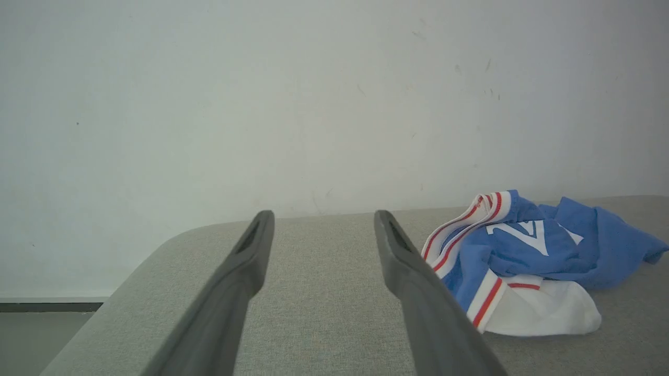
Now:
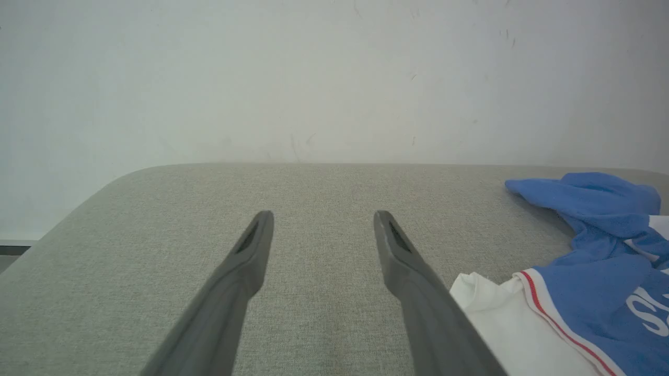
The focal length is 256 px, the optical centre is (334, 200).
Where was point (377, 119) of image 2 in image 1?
[386, 172]
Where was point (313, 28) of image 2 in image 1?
[326, 106]
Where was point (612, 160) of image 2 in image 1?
[616, 187]
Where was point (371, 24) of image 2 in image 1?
[373, 98]
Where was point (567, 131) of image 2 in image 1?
[565, 166]
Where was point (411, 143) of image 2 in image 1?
[419, 190]
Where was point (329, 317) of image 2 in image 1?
[356, 348]
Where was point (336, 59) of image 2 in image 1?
[346, 127]
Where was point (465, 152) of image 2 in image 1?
[470, 193]
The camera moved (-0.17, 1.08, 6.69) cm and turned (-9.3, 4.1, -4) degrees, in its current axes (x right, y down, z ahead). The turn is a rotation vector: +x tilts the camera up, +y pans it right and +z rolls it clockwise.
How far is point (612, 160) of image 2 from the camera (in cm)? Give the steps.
Match in image 1: (616, 187)
Lens distortion: too large to triangulate
Estimated depth ≈ 60.6 cm
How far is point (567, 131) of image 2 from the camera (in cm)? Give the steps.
Match in image 1: (565, 166)
Lens distortion: too large to triangulate
Estimated depth ≈ 56.4 cm
